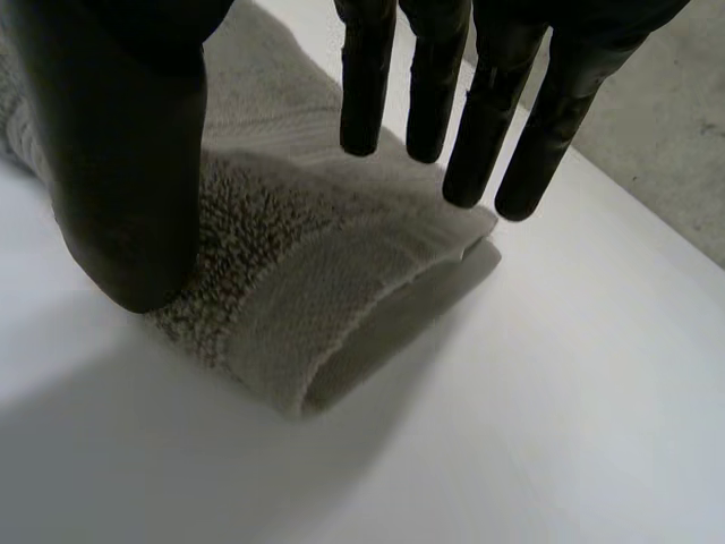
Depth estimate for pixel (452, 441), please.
21.3 cm.
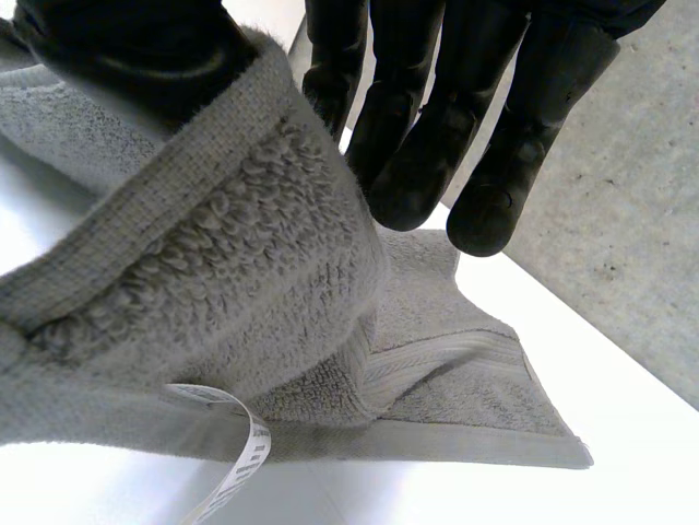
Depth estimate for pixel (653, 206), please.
54.7 cm.
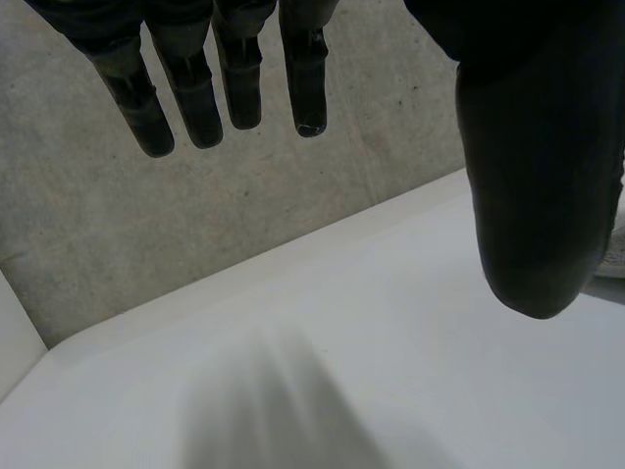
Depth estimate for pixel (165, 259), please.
59.8 cm.
